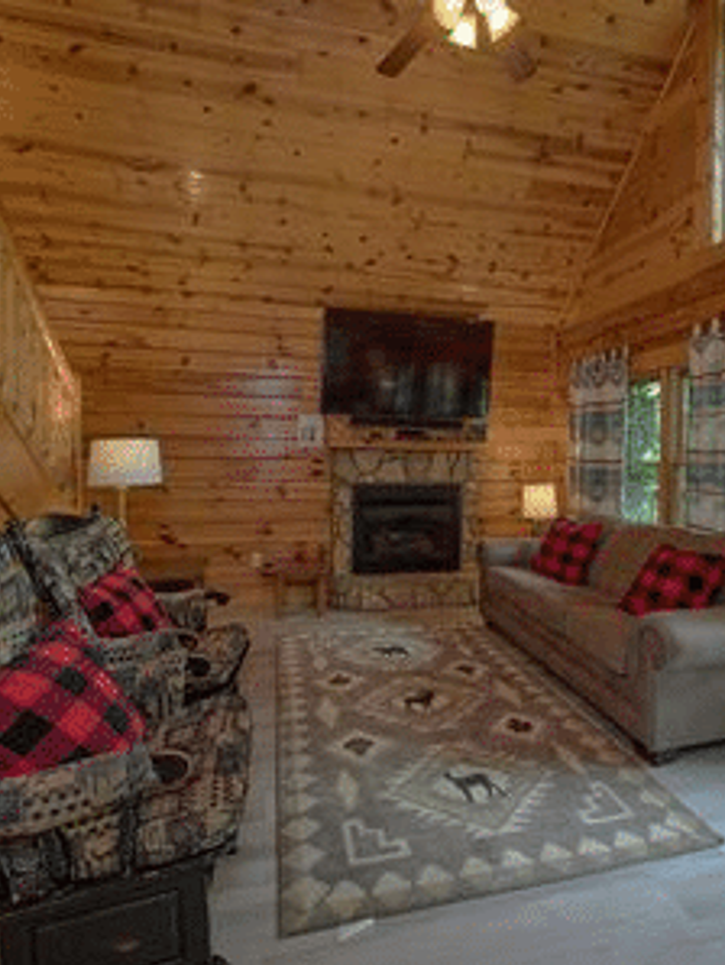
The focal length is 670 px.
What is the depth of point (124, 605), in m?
2.630
